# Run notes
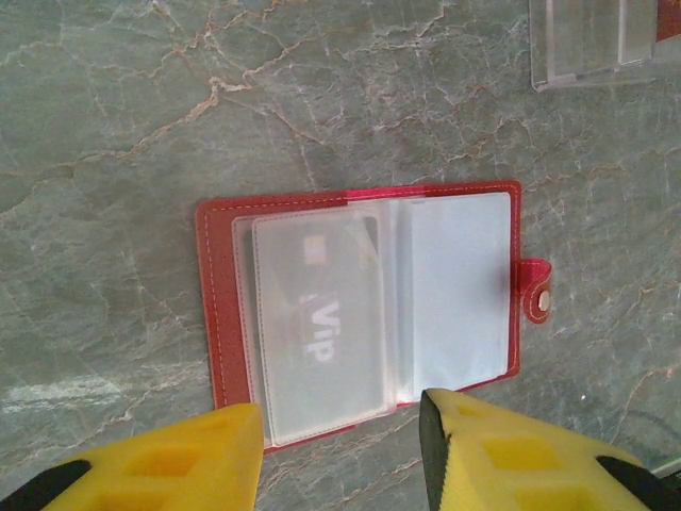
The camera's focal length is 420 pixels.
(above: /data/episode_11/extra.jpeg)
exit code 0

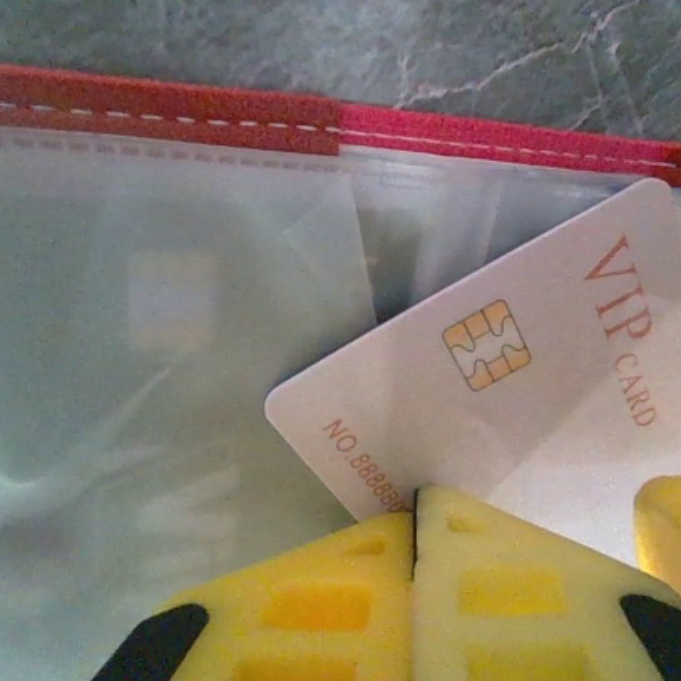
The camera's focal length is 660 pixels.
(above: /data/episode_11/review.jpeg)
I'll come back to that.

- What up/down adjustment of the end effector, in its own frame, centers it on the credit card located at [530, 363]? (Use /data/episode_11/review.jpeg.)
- up by 2.6 cm
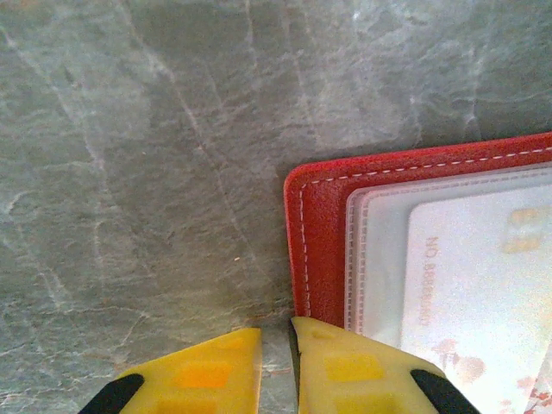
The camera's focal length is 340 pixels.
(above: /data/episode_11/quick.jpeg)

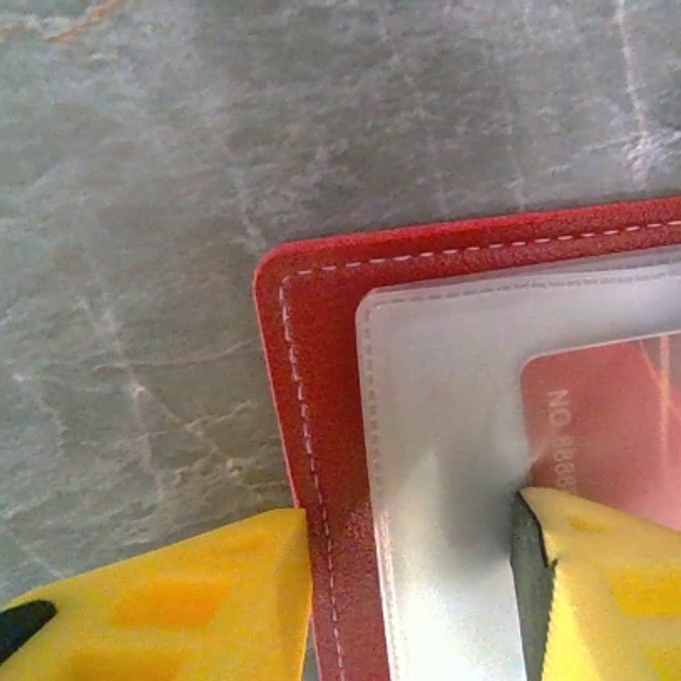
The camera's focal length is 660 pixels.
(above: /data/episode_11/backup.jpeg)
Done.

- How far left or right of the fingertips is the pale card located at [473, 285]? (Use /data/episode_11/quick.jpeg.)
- right by 5.1 cm
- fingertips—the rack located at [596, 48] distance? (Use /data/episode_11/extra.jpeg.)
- 23.7 cm
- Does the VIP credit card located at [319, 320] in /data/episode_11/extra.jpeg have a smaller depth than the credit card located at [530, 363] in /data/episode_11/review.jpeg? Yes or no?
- no
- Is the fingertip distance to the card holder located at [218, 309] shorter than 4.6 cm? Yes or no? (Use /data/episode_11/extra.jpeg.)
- no
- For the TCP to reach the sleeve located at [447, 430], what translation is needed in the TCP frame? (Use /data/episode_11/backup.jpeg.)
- right by 0.4 cm, up by 1.6 cm, forward by 0.1 cm
